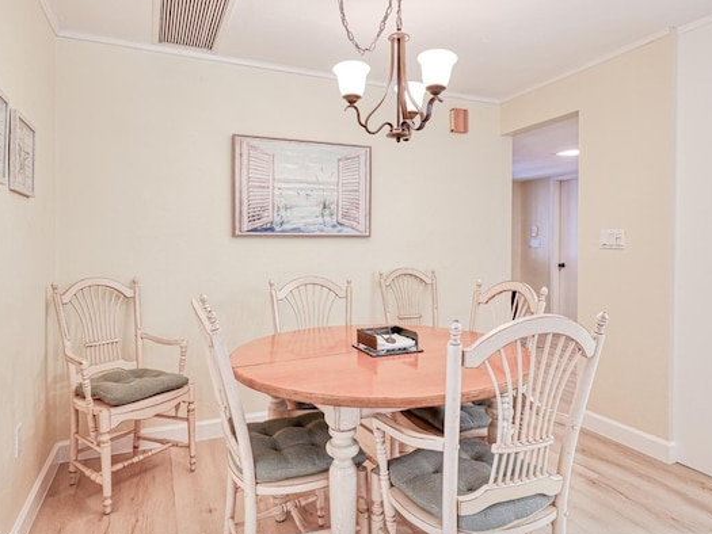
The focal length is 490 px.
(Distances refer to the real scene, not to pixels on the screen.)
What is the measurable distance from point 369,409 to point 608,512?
136 cm

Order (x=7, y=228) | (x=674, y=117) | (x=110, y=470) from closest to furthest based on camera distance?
(x=7, y=228) → (x=110, y=470) → (x=674, y=117)

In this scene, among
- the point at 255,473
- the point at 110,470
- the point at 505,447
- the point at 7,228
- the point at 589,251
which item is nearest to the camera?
the point at 505,447

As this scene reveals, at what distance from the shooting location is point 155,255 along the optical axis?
9.43 feet

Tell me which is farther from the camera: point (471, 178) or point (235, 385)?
point (471, 178)

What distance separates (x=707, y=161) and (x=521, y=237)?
17.4ft

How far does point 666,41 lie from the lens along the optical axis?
264 centimetres

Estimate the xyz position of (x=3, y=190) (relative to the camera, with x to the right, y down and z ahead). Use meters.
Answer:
(-1.27, -0.28, 1.79)

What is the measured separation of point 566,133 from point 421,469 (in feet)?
13.2

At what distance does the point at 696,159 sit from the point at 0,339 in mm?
3223

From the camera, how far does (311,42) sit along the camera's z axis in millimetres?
2780

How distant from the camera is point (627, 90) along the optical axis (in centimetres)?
286

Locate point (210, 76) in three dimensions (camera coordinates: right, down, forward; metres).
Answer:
(-0.87, -1.15, 2.97)

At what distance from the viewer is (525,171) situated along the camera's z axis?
677 cm

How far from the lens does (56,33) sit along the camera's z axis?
261cm

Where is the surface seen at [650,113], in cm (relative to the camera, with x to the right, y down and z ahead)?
(165, -86, 274)

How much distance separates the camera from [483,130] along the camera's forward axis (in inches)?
150

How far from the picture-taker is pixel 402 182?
11.6ft

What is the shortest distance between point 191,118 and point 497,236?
238 centimetres

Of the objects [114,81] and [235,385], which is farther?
[114,81]

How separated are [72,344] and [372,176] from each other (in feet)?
6.86

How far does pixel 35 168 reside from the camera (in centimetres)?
226
